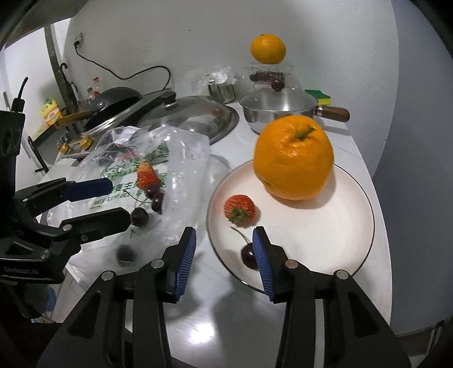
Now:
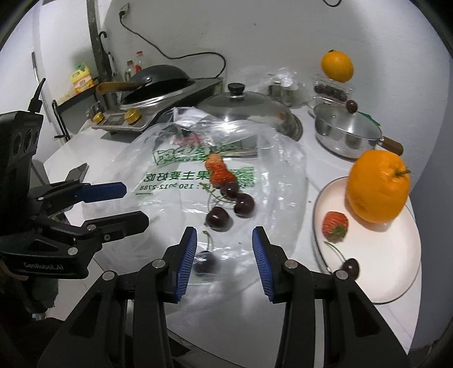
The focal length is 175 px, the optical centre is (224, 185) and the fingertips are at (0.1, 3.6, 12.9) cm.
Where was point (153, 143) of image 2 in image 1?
[96, 164]
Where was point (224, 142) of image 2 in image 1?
[149, 151]
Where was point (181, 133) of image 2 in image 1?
[121, 150]
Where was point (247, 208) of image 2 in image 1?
[160, 205]
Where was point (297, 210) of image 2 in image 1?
[197, 199]
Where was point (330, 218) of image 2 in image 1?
[228, 202]
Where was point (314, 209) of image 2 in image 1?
[214, 195]
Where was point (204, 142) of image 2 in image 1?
[137, 154]
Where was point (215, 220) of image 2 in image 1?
[136, 219]
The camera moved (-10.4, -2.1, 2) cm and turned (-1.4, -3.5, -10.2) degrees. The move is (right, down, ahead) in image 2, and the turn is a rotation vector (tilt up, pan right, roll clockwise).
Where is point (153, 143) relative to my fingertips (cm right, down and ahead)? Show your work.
Same point in image 1: (96, 164)
Lens distortion: too large to triangulate
Estimated depth ~ 26.5 cm
Right of the camera ~ -11.7 cm
Down from the camera ~ -6.9 cm
Offset = (right, down, depth) - fingertips = (-11.7, -6.9, 26.5) - (0.1, 3.6, 12.9) = (-11.8, -10.5, 13.6) cm
Would closing now pinch that exact spot? no
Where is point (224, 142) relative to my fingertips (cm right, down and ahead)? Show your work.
Same point in image 1: (149, 151)
Lens distortion: too large to triangulate
Estimated depth ~ 28.6 cm
Right of the camera = (x - centre x) * depth / focal length = (224 - 224) * 28.6 / 175 = 0.0 cm
Down from the camera = (y - centre y) * depth / focal length = (142 - 185) * 28.6 / 175 = -7.0 cm
Offset = (right, down, depth) - fingertips = (0.0, -7.0, 28.6) - (0.1, 3.6, 12.9) = (-0.1, -10.6, 15.7) cm
Would closing now pinch that exact spot? no
